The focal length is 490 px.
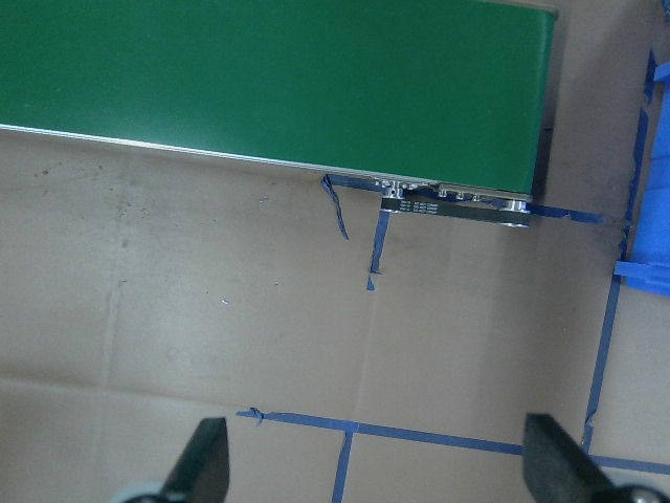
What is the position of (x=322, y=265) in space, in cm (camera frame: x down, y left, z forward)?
(1.4, 1.4, 47.9)

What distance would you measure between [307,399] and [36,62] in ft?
1.26

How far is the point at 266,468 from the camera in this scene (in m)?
0.49

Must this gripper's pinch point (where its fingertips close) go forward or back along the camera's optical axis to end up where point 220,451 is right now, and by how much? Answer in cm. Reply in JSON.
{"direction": "back", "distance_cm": 2.2}

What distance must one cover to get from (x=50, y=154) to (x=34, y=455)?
30.0 cm

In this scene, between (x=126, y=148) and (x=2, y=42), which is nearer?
(x=2, y=42)

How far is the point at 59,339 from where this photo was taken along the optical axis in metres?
0.48

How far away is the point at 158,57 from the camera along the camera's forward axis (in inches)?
15.71

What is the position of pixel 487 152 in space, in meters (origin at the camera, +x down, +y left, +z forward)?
(-0.082, -0.124, 0.404)

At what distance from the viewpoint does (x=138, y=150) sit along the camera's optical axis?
1.545 ft

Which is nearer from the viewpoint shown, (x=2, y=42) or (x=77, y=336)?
(x=2, y=42)

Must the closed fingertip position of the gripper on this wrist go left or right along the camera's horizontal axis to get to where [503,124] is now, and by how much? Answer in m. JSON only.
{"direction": "right", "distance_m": 0.126}

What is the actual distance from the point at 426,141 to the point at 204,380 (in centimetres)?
31.1

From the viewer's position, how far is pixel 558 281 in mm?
483

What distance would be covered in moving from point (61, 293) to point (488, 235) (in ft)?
1.39

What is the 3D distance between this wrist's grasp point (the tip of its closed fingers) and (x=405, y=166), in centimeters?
27.9

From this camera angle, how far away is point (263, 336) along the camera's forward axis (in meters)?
0.48

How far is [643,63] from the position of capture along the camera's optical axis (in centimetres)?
47.2

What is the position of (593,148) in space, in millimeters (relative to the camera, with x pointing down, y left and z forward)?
(-101, -251, 476)

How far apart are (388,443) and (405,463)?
0.088 ft

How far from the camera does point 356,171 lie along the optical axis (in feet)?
1.32

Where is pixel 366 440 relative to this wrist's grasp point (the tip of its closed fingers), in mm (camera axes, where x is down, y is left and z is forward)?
(132, -18, 328)

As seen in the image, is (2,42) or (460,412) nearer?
(2,42)

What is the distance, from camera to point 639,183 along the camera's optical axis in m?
0.48

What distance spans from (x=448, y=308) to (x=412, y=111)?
196 millimetres
